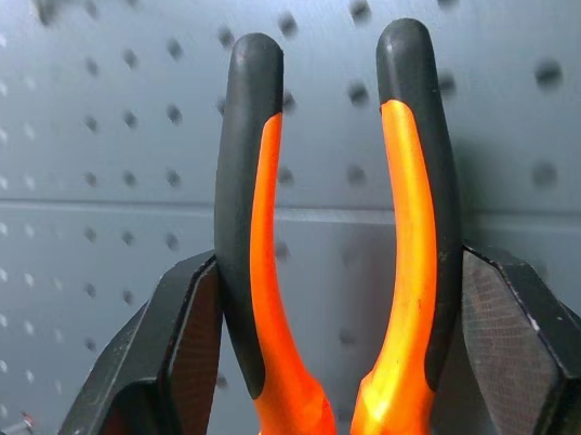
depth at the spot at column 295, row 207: 13.4 centimetres
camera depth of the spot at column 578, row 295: 9.9 centimetres
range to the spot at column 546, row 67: 10.2 centimetres
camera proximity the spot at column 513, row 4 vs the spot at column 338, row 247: the spot at column 513, row 4
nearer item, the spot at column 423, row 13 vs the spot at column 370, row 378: the spot at column 370, row 378
